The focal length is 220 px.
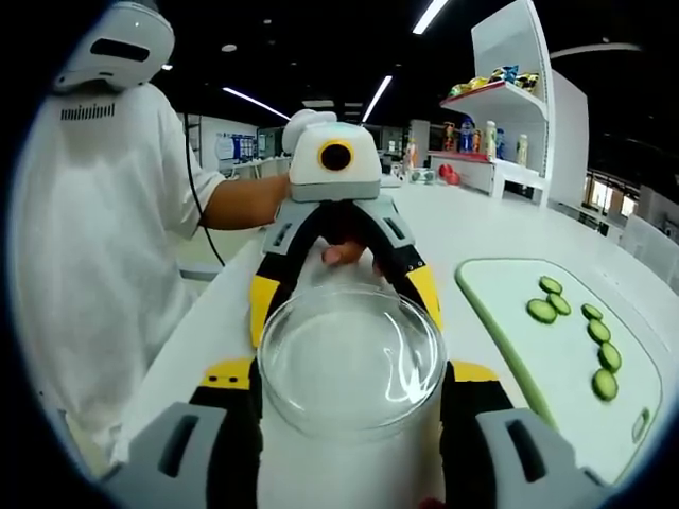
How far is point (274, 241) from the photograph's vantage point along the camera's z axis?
16.3 centimetres

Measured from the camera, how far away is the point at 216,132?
14.906ft

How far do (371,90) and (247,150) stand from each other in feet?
13.40

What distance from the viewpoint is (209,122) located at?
13.598ft

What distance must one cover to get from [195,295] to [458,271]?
420mm

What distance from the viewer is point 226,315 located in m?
0.15

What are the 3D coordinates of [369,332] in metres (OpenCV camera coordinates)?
(0.010, 0.049, 0.136)

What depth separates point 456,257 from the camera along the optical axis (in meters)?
0.26

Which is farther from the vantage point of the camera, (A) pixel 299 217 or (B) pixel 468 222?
(B) pixel 468 222

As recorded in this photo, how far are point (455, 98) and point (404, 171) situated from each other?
58.1 centimetres

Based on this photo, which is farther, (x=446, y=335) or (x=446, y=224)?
(x=446, y=224)

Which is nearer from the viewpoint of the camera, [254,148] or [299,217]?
[299,217]

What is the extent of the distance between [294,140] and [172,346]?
190mm

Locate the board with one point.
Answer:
(552,351)

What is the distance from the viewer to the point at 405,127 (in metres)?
5.75

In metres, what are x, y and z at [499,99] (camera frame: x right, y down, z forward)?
(0.697, -0.747, 0.703)

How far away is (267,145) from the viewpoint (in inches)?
237.08

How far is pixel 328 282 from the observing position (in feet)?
0.67
